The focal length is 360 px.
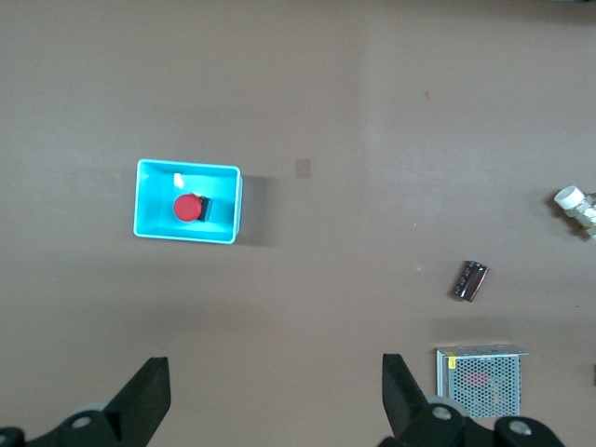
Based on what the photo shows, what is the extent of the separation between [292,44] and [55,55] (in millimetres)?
373

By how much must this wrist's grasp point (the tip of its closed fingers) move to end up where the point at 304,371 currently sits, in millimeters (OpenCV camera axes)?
(17, 171, 421)

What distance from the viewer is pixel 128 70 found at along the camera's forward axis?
0.564m

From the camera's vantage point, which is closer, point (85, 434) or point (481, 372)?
point (85, 434)

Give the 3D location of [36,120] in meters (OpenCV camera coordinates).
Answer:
(-0.418, -0.169, 0.566)

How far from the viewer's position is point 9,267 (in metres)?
0.576

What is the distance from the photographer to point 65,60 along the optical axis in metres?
0.563

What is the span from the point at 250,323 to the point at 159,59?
443 millimetres

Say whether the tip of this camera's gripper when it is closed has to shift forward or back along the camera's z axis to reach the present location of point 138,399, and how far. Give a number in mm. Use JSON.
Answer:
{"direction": "back", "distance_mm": 44}

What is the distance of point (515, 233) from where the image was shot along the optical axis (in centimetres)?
57.7

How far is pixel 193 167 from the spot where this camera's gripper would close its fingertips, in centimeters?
41.0

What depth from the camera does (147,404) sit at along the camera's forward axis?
128mm

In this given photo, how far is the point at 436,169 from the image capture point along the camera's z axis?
572 mm

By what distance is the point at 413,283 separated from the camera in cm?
58.0

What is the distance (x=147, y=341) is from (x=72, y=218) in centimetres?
23.1

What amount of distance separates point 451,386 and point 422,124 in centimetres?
41.0

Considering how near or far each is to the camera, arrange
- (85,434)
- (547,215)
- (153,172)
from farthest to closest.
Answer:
(547,215) → (153,172) → (85,434)

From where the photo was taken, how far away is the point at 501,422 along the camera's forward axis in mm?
100

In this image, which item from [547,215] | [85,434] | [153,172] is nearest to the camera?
[85,434]

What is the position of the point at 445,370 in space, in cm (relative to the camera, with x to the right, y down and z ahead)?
(22.5, 22.2, 55.8)

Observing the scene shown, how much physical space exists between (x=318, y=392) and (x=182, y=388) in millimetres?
222

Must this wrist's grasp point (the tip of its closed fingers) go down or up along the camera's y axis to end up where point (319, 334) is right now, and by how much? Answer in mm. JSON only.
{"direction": "down", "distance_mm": 111}

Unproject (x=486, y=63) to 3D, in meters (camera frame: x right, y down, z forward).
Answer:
(0.293, -0.259, 0.565)

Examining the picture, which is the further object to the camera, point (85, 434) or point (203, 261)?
point (203, 261)

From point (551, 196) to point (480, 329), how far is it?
24.3 centimetres

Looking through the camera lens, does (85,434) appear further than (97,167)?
No

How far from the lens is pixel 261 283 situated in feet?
1.900
